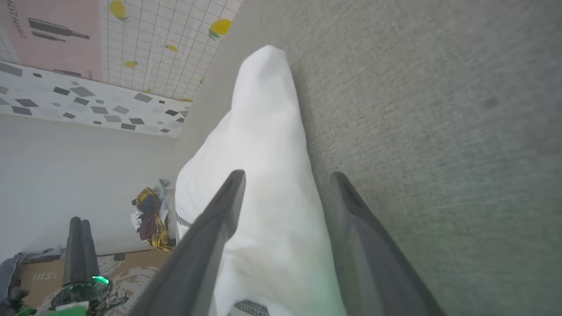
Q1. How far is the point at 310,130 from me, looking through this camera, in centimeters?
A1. around 15.1 cm

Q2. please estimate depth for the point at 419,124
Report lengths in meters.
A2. around 0.095 m

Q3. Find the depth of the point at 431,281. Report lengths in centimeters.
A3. around 8.9 cm

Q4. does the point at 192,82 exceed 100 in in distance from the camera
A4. no

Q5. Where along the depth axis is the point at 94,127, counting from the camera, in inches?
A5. around 58.1 in

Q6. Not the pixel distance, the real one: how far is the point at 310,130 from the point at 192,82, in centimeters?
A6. around 120.8 cm

